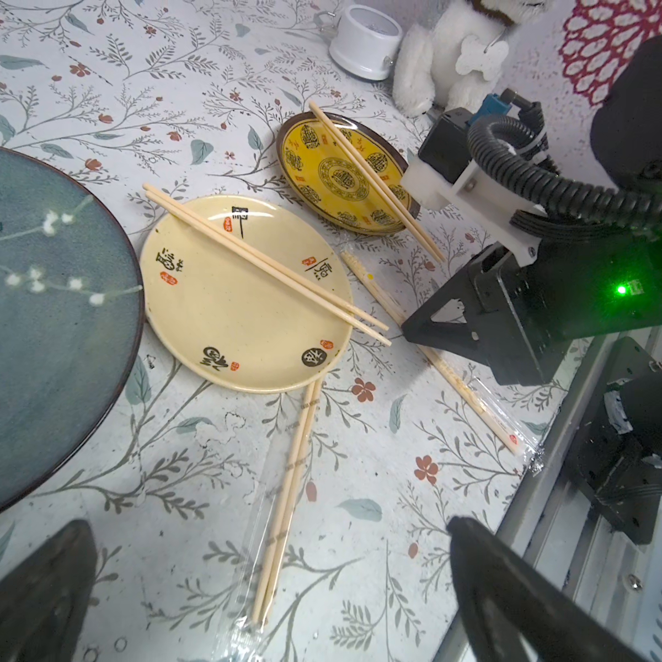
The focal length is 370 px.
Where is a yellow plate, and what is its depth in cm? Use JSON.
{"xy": [236, 325], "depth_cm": 24.7}
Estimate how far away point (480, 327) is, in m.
0.221
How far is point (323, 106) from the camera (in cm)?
41.9
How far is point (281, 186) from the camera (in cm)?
33.2
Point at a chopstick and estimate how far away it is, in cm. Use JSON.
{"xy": [350, 150], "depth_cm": 35.1}
